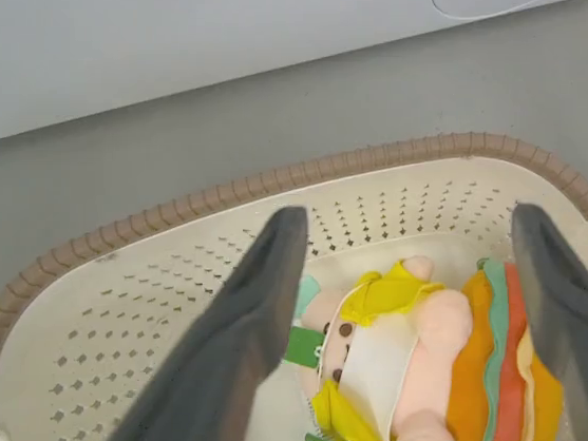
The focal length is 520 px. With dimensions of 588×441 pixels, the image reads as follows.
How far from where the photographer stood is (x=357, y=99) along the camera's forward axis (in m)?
0.403

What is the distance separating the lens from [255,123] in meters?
0.415

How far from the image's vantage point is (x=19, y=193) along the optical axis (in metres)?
0.443

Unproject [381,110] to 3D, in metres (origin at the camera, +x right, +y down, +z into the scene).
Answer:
(0.067, -0.086, 0.399)

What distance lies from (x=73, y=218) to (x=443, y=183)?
0.290 m

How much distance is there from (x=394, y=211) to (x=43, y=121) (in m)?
0.271

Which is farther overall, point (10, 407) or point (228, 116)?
point (228, 116)

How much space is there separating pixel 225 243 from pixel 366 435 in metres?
0.134

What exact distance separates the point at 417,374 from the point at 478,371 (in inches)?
1.35

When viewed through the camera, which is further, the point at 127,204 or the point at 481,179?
the point at 127,204

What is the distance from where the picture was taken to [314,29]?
0.350 m

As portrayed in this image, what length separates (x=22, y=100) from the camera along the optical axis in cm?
38.1

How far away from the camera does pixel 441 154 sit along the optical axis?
0.781 ft

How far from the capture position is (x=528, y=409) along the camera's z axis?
10.24 inches

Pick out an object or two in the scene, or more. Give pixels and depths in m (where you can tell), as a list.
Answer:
- toy [424, 352]: 0.286 m
- basket [171, 210]

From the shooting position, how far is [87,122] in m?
0.439

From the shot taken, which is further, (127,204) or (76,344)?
(127,204)

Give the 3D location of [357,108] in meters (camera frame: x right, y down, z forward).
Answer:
(0.048, -0.087, 0.402)
